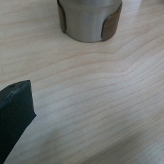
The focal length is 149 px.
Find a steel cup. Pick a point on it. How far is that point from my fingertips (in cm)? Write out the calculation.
Where the fingertips would meet: pixel (102, 92), depth ≈ 11.4 cm
Steel cup: pixel (89, 18), depth ≈ 14.2 cm
Forward = object depth − fingertip depth = 14.2 − 11.4 = 2.8 cm
Right of the fingertips ≈ -1.0 cm
Down from the fingertips ≈ -6.8 cm
Straight-line distance = √(forward² + right² + down²) = √(2.8² + (-1.0)² + (-6.8)²) = 7.4 cm
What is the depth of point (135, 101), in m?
0.137
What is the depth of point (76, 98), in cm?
13.5
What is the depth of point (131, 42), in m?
0.174
